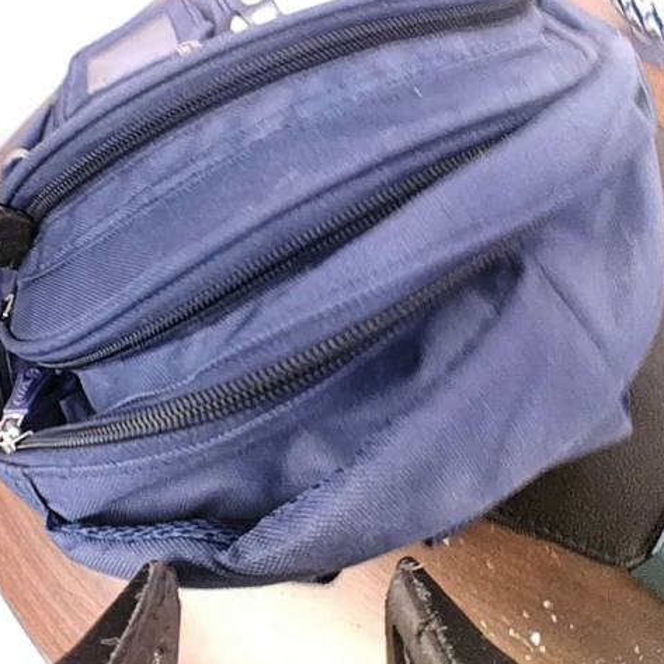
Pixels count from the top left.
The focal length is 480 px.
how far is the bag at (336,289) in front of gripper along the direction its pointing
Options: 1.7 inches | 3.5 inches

1.7 inches

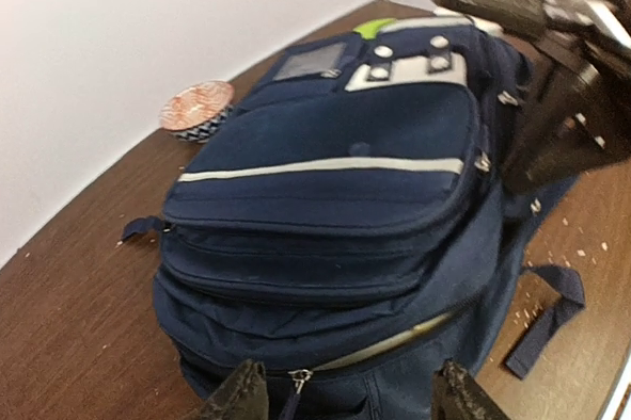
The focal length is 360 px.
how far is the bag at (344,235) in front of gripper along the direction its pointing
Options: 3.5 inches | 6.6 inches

3.5 inches

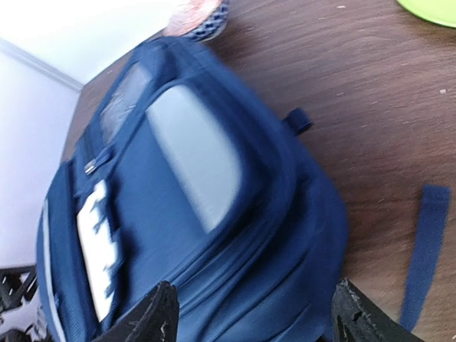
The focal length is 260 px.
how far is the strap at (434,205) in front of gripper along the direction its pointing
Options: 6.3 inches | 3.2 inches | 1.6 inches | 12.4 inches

3.2 inches

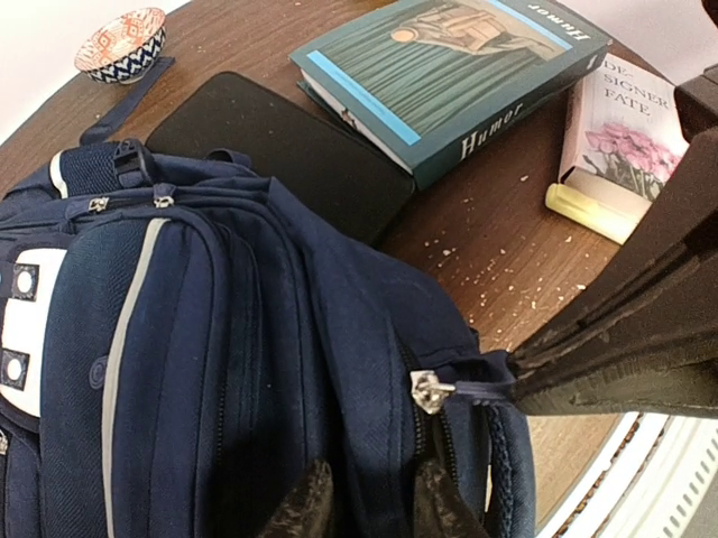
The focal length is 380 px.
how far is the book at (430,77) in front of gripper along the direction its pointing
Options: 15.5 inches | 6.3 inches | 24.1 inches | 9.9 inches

9.9 inches

